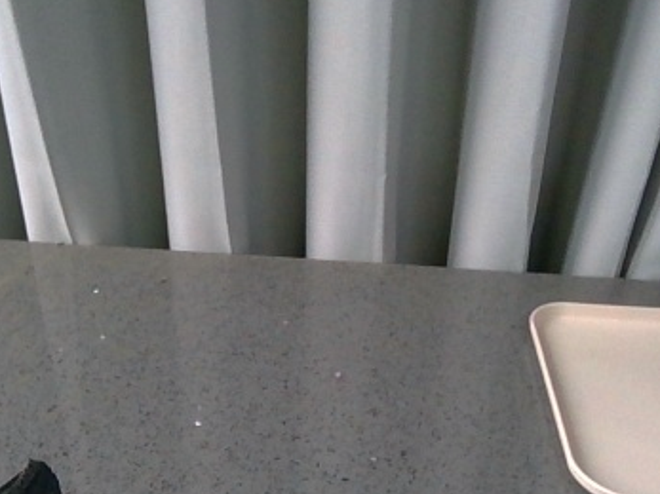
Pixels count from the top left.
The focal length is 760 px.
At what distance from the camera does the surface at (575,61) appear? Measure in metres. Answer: 0.634
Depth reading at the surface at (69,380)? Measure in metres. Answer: 0.513
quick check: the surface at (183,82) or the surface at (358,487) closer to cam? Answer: surface at (358,487)
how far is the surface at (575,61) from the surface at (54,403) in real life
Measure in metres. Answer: 0.476
